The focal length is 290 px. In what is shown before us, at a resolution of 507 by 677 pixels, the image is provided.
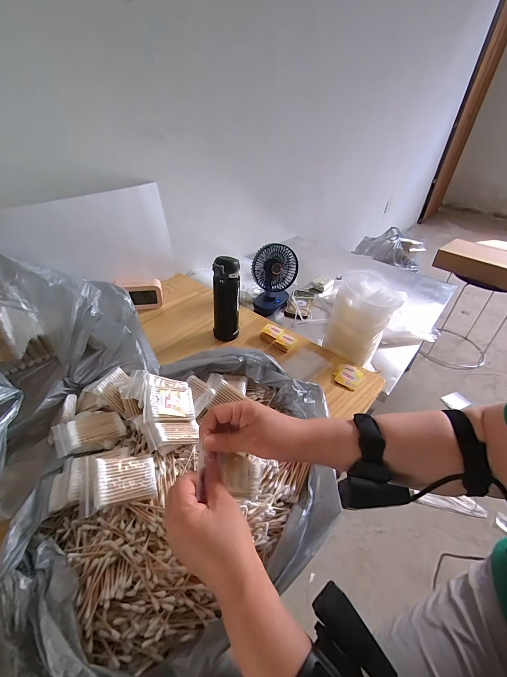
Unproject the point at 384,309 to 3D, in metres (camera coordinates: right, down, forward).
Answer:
(0.274, -0.060, 0.609)

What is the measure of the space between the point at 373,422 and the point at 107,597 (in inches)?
13.60

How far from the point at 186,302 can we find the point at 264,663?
0.817 m

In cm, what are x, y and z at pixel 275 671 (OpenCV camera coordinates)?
(1.6, 24.3, 21.3)

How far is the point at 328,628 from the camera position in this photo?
24.3 cm

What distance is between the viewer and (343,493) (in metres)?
0.324

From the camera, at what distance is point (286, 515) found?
0.414 m

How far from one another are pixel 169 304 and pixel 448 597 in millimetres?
846

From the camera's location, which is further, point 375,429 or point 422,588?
point 422,588

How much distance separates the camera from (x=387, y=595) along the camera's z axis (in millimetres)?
778

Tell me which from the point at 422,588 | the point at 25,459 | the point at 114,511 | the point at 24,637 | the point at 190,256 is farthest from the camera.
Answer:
the point at 190,256

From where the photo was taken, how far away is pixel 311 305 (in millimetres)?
1021

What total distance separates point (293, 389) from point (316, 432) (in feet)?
0.564

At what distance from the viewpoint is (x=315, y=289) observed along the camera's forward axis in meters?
1.121

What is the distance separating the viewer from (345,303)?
669mm

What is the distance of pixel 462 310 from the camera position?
193.3 centimetres

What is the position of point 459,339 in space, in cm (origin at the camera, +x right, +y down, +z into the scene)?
(115.5, 0.8, 163.5)

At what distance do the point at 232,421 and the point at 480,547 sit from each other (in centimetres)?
98.2

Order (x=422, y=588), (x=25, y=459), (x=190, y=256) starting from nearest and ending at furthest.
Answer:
(x=25, y=459) < (x=422, y=588) < (x=190, y=256)

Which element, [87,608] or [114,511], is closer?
[87,608]

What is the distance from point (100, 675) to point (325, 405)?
405 millimetres

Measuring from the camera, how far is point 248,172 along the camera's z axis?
1456 mm

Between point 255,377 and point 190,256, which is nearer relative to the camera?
point 255,377
